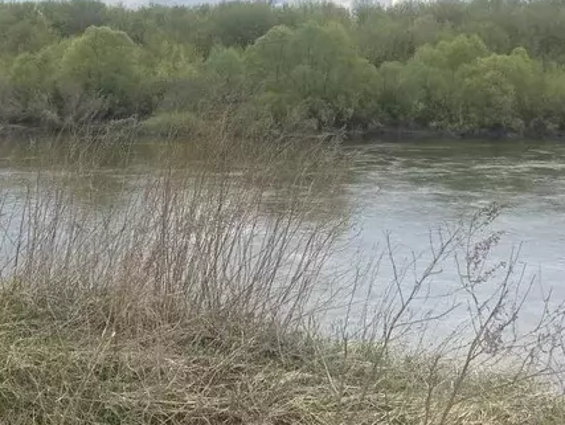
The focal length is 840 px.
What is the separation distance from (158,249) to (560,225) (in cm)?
1655

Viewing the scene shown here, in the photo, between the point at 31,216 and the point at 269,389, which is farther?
the point at 31,216

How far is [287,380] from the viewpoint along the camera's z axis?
4.92m

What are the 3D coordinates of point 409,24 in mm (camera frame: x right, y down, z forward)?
(9411, -14109, 63560)

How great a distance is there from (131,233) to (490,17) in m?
68.4

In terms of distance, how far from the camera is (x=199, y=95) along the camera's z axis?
765 centimetres

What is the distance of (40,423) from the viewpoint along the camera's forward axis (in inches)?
167

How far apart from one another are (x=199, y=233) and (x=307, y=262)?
78 centimetres

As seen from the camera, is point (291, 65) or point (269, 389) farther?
point (291, 65)

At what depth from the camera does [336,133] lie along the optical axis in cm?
717

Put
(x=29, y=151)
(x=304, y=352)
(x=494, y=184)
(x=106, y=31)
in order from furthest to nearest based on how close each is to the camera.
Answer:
1. (x=106, y=31)
2. (x=494, y=184)
3. (x=29, y=151)
4. (x=304, y=352)

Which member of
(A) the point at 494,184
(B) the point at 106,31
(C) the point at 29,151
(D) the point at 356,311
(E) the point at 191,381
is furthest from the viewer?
(B) the point at 106,31

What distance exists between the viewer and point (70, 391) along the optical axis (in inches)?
174

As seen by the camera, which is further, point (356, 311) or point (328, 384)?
point (356, 311)

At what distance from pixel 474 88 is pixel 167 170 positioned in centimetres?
3874

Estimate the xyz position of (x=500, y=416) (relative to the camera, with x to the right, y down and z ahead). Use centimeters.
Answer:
(113, 106, 482)

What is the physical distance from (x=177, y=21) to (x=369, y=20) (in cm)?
1473

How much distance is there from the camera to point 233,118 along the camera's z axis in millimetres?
6535

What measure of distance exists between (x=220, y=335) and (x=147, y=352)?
723 mm

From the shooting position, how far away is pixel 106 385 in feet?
14.7

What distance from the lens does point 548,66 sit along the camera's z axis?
170 feet

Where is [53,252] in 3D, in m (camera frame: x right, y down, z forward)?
(-1.65, 0.29, 6.00)

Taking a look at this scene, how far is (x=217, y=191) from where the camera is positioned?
6.04 meters
